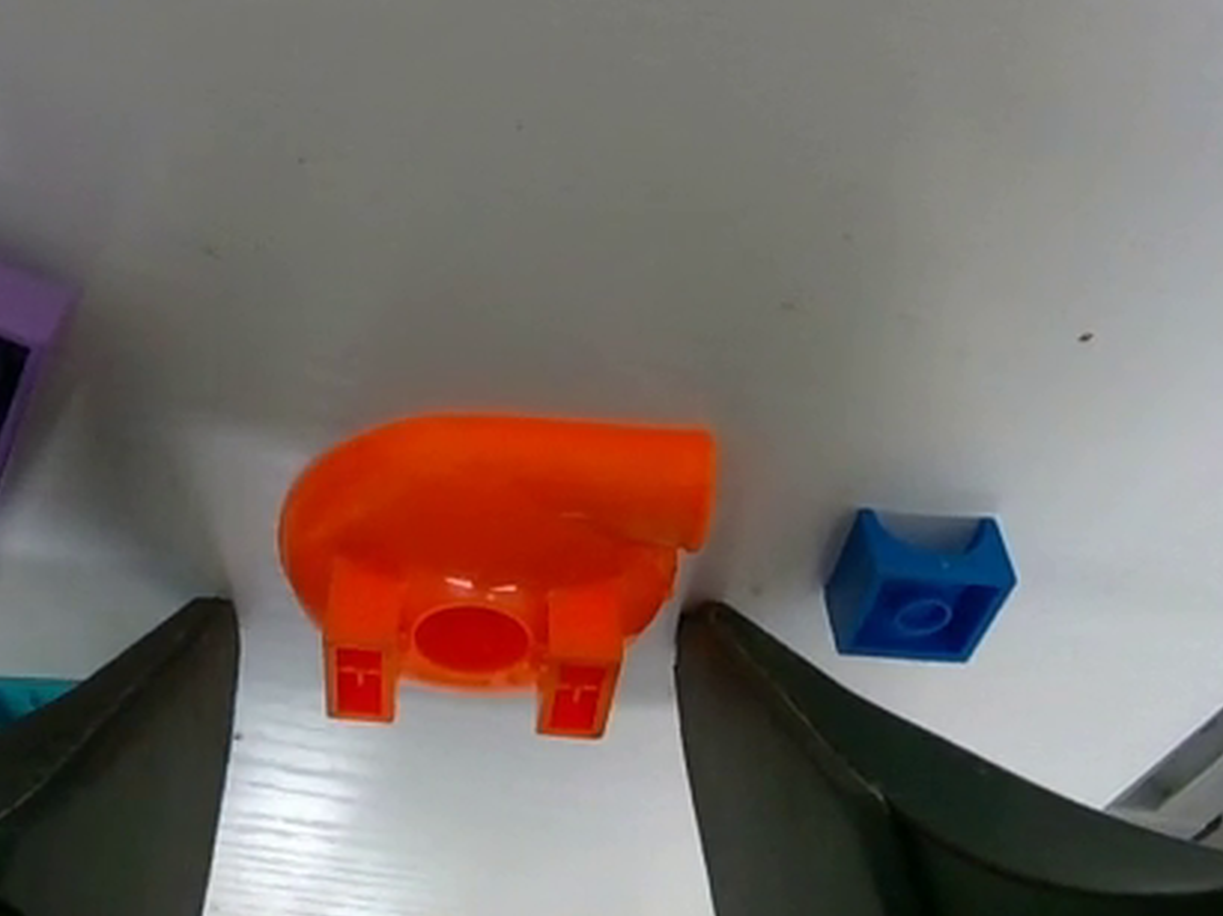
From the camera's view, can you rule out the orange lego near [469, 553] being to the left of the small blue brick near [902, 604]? no
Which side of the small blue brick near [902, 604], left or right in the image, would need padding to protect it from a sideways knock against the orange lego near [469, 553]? left
